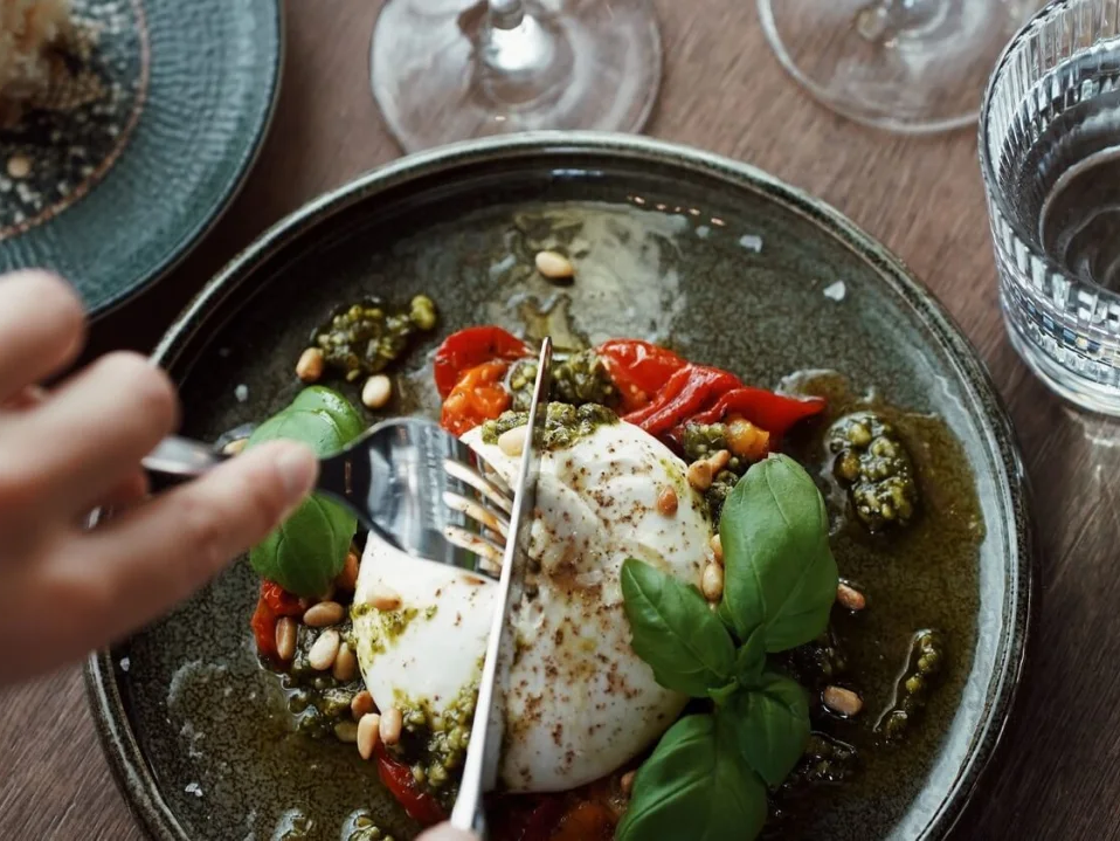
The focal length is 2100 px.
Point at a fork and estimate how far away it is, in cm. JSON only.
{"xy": [399, 489], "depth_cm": 48.4}
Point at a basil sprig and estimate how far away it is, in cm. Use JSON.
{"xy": [318, 515], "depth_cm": 51.0}
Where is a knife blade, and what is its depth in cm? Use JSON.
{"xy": [500, 626], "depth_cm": 48.2}
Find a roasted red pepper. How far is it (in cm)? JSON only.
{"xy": [762, 408], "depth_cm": 53.3}
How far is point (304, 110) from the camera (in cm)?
60.8
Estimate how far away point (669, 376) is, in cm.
54.2
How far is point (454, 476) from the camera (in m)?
0.491
